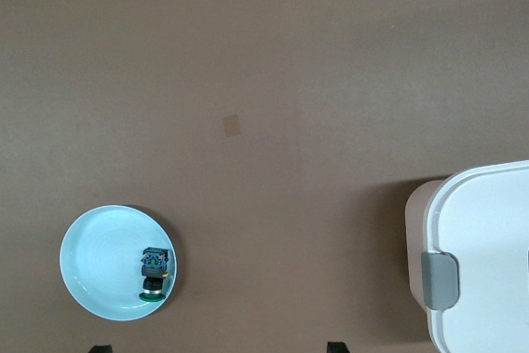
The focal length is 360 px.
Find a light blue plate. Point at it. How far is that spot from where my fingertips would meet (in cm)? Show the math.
Where the fingertips would meet: pixel (222, 350), depth ≈ 16.4 cm
Light blue plate: pixel (104, 242), depth ≈ 57.0 cm
Forward = object depth - fingertip depth = 57.0 - 16.4 = 40.6 cm
Right of the fingertips ≈ -21.2 cm
Down from the fingertips ≈ -1.6 cm
Distance = √(forward² + right² + down²) = √(40.6² + (-21.2)² + (-1.6)²) = 45.8 cm
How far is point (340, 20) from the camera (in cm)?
50.6
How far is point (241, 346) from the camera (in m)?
0.583
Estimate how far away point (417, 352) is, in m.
0.566
